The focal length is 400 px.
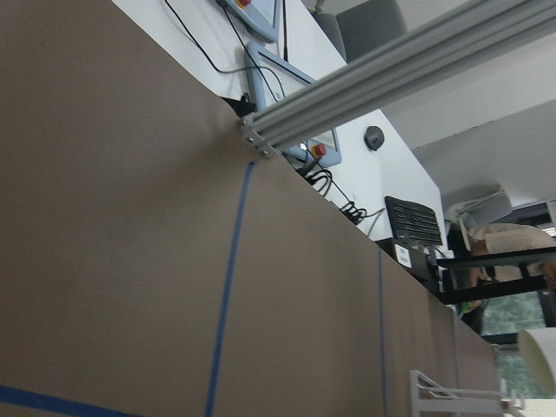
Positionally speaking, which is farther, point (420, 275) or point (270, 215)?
point (420, 275)

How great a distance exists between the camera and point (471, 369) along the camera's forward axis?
112.1cm

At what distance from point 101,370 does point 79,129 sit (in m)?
0.22

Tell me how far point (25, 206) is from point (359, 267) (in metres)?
0.58

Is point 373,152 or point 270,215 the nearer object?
point 270,215

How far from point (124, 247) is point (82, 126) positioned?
0.409ft

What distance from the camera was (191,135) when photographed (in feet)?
1.66

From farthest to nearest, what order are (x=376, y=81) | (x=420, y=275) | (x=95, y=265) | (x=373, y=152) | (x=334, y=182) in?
(x=373, y=152) > (x=420, y=275) > (x=334, y=182) > (x=376, y=81) > (x=95, y=265)

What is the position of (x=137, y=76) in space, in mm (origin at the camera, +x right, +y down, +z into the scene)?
(-162, -154, 464)

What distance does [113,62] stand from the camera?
44.3 cm

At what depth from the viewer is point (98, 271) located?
368mm

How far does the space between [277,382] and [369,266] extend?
36.3 centimetres

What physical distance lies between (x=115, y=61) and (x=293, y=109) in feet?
0.71

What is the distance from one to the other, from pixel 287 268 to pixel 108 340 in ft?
0.95

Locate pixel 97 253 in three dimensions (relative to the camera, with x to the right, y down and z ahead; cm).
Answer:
(-16.6, 3.9, 37.2)

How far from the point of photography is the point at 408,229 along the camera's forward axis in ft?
4.20

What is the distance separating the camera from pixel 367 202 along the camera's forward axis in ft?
3.74

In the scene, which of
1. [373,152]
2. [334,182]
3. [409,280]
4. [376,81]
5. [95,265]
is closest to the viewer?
[95,265]

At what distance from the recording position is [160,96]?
0.48m

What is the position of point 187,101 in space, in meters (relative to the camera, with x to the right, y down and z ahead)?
(-0.117, -0.140, 0.517)

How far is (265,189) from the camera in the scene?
59.9 centimetres

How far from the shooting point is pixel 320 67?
112.8 centimetres

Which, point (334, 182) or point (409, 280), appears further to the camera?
point (334, 182)
